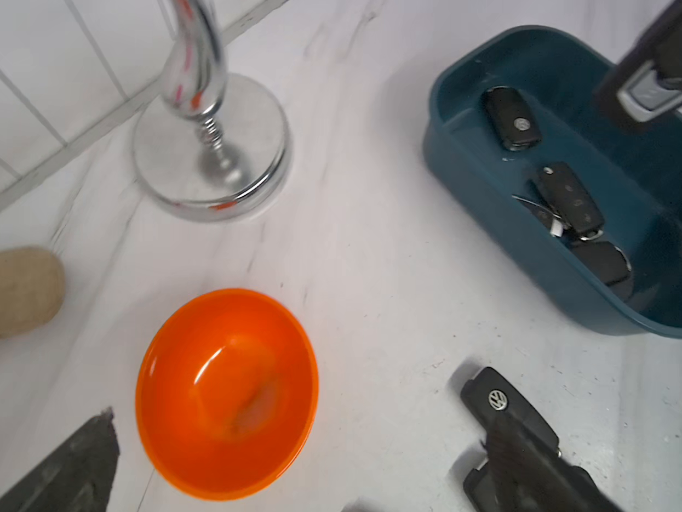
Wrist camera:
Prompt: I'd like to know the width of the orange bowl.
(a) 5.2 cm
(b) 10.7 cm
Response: b

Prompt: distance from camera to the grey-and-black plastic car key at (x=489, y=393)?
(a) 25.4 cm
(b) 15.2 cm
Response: a

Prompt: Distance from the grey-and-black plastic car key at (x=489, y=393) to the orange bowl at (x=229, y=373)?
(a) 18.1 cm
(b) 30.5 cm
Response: a

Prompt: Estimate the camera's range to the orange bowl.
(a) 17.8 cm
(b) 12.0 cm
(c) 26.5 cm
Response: c

